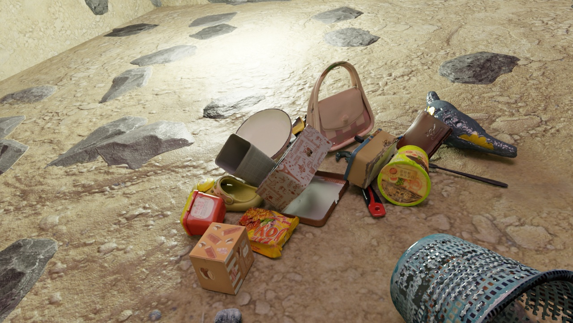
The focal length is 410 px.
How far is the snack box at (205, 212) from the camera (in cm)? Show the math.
Edges: (182, 212), (225, 212)
True size ≈ 9.8 cm
Size in the image = 225 − 182 = 43 px
Depth = focal length × true size / size in the image = 410 × 9.8 / 43 = 93.4 cm
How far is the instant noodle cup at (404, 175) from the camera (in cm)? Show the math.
Edges: (404, 145), (404, 206)
True size ≈ 13.7 cm
Size in the image = 206 − 145 = 61 px
Depth = focal length × true size / size in the image = 410 × 13.7 / 61 = 92.1 cm
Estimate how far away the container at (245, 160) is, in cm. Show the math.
Edges: (222, 146), (266, 176)
True size ≈ 13.4 cm
Size in the image = √((266 − 222)² + (176 − 146)²) = 53 px
Depth = focal length × true size / size in the image = 410 × 13.4 / 53 = 103.7 cm
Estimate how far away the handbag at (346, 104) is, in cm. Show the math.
Edges: (328, 66), (364, 136)
True size ≈ 21.3 cm
Size in the image = √((364 − 328)² + (136 − 66)²) = 79 px
Depth = focal length × true size / size in the image = 410 × 21.3 / 79 = 110.5 cm
